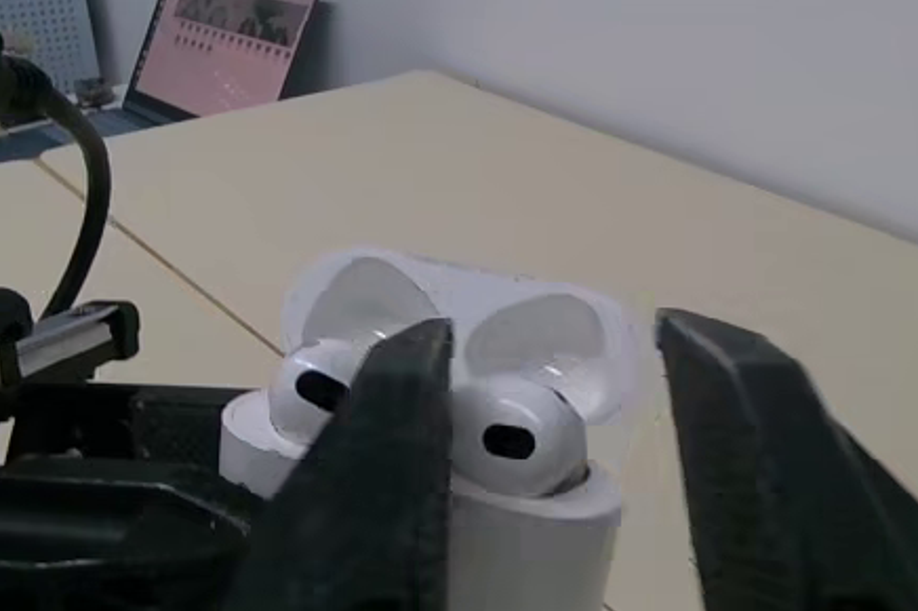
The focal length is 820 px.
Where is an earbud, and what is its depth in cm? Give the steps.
Position in the image: (521, 445)
Edge pixels: (519, 378), (519, 494)
Apparent span = 494 - 378 = 116 px
True span ≈ 1.3 cm
Depth = focal length × true span / apparent span = 820 × 1.3 / 116 = 9.2 cm
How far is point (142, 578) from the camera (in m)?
0.084
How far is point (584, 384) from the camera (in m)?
0.105
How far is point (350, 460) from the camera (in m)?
0.068
